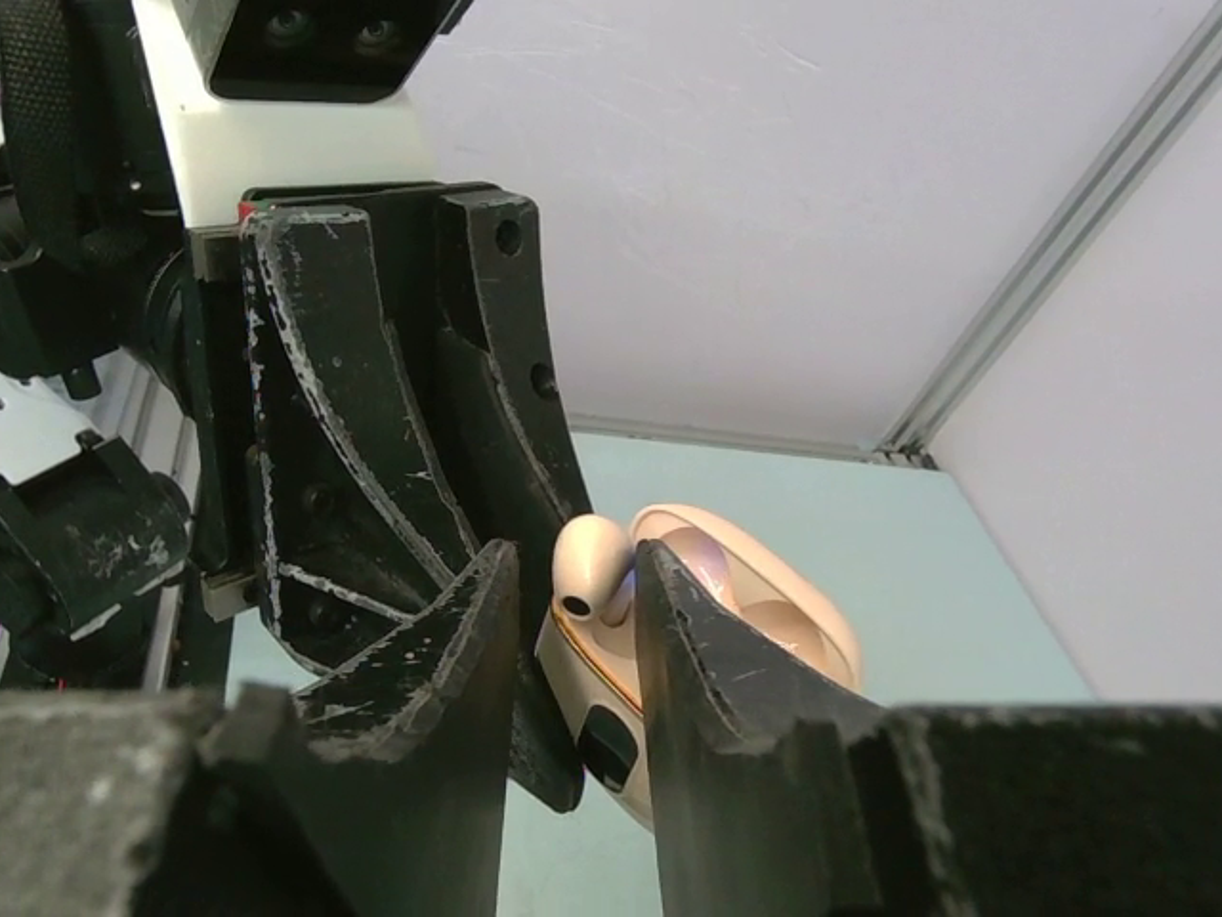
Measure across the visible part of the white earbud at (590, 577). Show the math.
Actual span ≈ 1.7 cm
Opposite edges: (587, 616), (596, 517)
Apparent span = √((596 - 587)² + (616 - 517)²) = 99 px
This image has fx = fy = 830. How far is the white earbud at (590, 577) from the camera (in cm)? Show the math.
Depth = focal length · actual span / apparent span = 830 · 1.7 / 99 = 14.3 cm
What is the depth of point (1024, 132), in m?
0.704
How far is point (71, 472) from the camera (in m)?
0.380
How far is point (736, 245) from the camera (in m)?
0.735
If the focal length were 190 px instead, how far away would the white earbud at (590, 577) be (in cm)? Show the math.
Depth = focal length · actual span / apparent span = 190 · 1.7 / 99 = 3.3 cm
